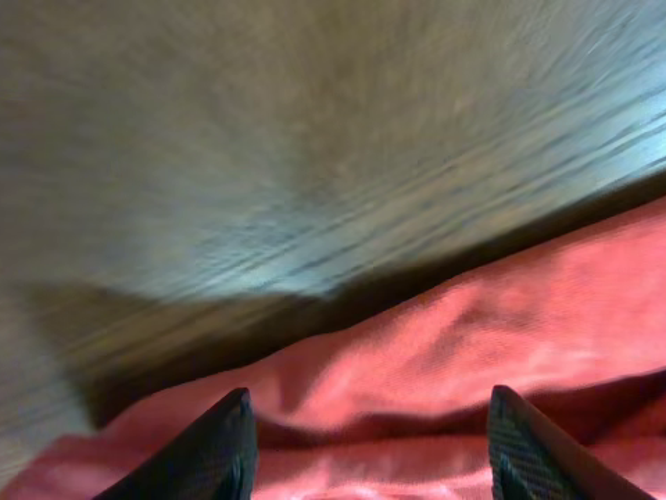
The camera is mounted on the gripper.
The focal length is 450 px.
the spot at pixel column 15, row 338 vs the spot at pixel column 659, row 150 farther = the spot at pixel column 15, row 338
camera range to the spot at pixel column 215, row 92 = 9.9 centimeters
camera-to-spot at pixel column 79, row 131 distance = 10.7 centimeters
